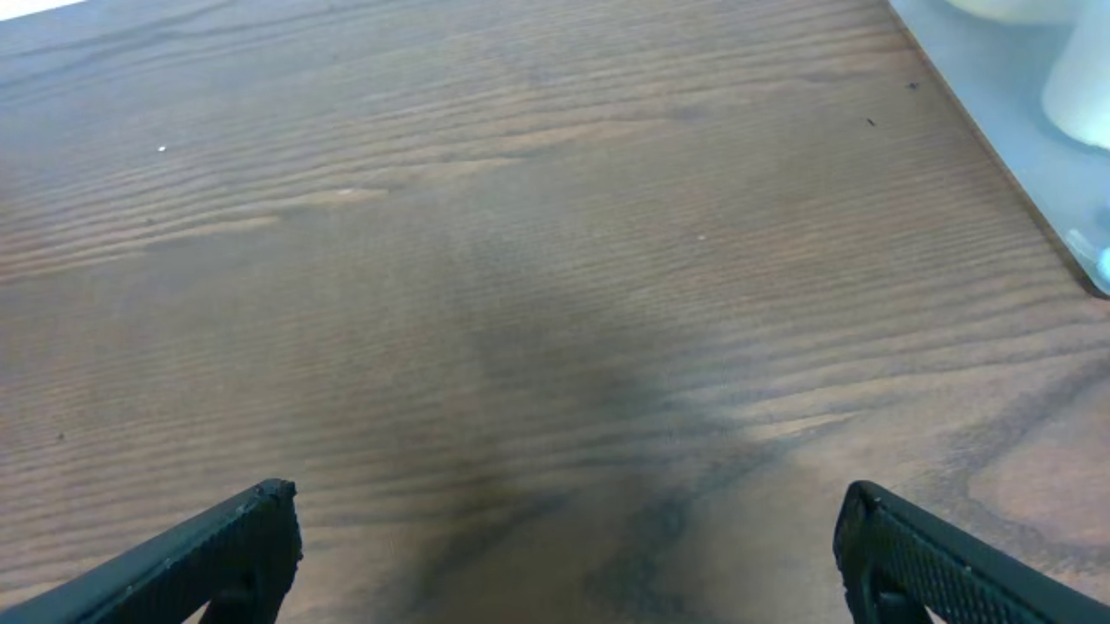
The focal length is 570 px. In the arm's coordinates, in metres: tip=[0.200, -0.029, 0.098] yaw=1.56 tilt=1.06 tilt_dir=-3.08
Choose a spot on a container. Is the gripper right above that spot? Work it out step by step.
Container: at (1041, 104)
Where the gripper would land: (596, 600)
Offset right in the picture: about 0.229 m
Offset up in the picture: about 0.217 m
Picture right, in the arm's axes = (cos(yaw), sin(yaw)) = (cos(1.56), sin(1.56)) = (0.011, 1.000)
Picture up, in the arm's axes = (-sin(yaw), cos(yaw)) = (-1.000, 0.011)
Move = offset right * picture right + offset up * picture up = 0.229 * (0.011, 1.000) + 0.217 * (-1.000, 0.011) = (-0.214, 0.231) m
Goal = tip + move = (0.200, -0.029) + (-0.214, 0.231) = (-0.014, 0.202) m
Distance to move = sqrt((-0.214)^2 + 0.231^2) = 0.315 m
Lined up (within 0.02 m)? 0.315 >= 0.02, so no
